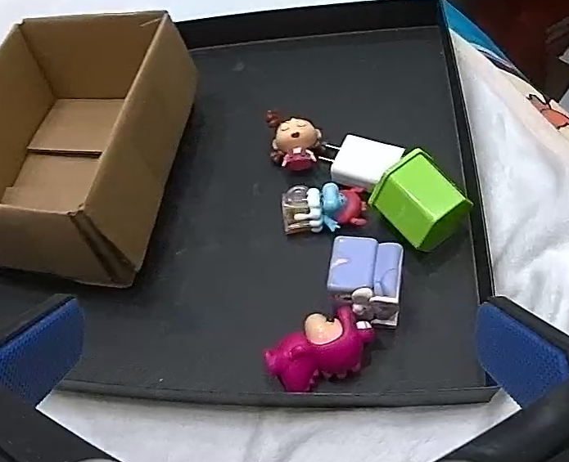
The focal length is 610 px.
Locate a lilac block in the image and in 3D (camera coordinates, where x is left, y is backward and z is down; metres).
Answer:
(364, 268), at (-0.048, -0.367, 0.023)

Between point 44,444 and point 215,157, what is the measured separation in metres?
0.43

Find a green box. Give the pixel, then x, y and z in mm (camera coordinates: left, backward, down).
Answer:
(422, 199), at (-87, -381, -19)

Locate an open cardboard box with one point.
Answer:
(65, 154)

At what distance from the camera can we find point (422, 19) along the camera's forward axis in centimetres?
52.0

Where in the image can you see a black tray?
(457, 122)

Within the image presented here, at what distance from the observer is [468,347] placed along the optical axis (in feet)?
1.22

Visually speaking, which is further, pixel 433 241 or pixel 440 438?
pixel 433 241

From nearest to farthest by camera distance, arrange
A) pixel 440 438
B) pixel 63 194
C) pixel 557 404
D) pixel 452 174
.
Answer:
pixel 557 404 → pixel 440 438 → pixel 452 174 → pixel 63 194

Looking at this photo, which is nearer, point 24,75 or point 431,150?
point 431,150

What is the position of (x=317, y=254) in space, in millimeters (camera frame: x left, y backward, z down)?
(-23, -426, 17)

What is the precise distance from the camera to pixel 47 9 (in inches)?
27.08

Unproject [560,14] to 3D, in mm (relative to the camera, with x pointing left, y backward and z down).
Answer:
(-407, -789, -307)

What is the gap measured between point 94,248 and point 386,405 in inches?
8.10

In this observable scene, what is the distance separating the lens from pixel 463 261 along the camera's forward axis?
40.3 cm

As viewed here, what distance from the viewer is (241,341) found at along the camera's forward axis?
15.73 inches

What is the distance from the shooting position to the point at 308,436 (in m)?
0.36

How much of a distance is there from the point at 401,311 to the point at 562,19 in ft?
2.09

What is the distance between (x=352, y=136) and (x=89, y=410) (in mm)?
285

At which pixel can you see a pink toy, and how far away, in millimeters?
(315,350), 358 millimeters

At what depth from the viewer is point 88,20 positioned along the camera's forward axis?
0.47 metres

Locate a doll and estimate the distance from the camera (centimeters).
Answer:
(292, 137), 44.9 centimeters

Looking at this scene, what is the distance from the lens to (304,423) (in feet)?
1.19
